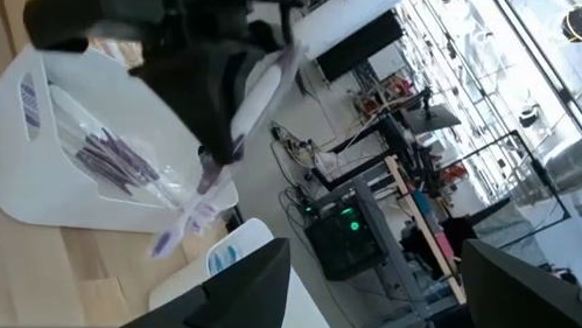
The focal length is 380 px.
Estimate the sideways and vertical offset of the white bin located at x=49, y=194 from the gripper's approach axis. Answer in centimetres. Move the gripper 21.9 centimetres left and 4.2 centimetres down.
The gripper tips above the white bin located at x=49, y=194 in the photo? No.
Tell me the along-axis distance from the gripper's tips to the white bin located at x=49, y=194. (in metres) Around 0.155 metres forward.
